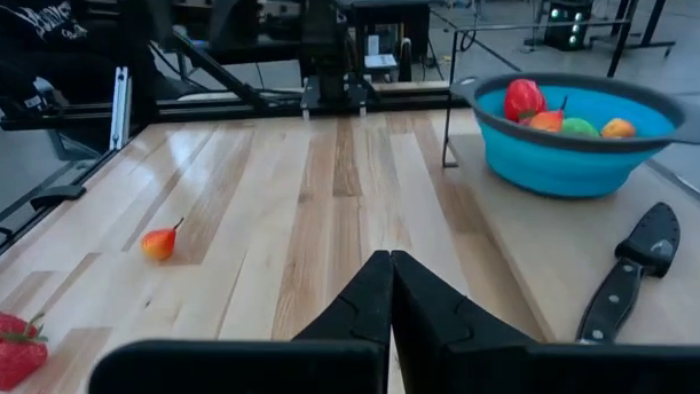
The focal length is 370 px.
Query: Out of point (x=379, y=135) and point (x=44, y=378), which is closer in?
Result: point (x=44, y=378)
Query: distance camera point (x=178, y=308)
Result: 33.7 cm
Query: Can you measure point (x=178, y=308) to point (x=579, y=79)?
Result: 50.0 cm
Query: Checking: how far is point (x=600, y=230) from my camera right now?
Result: 32.1 cm
Query: If I'm looking through this camera, how far away is point (x=579, y=79)?
Result: 43.7 cm
Query: What's the range from the camera to point (x=291, y=235)?
Result: 41.7 cm
